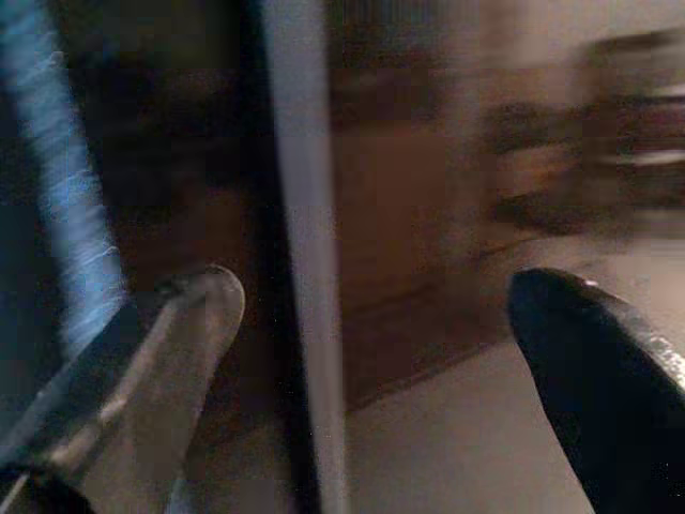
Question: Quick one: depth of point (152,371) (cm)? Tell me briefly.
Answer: Somewhere near 6.4 cm.

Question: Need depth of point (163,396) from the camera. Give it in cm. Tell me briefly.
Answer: Somewhere near 6.7 cm.

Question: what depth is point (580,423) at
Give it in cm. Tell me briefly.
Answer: Around 7.5 cm.

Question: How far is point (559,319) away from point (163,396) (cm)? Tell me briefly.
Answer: About 7.0 cm, straight-line.

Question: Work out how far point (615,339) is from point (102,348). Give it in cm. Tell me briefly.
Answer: Looks like 8.0 cm.

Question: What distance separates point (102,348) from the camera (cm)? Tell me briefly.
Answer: 6.5 cm, roughly.

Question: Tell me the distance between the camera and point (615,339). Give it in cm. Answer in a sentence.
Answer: The camera is 6.9 cm from point (615,339).

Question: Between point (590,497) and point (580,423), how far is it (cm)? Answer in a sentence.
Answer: I get 1.2 cm.

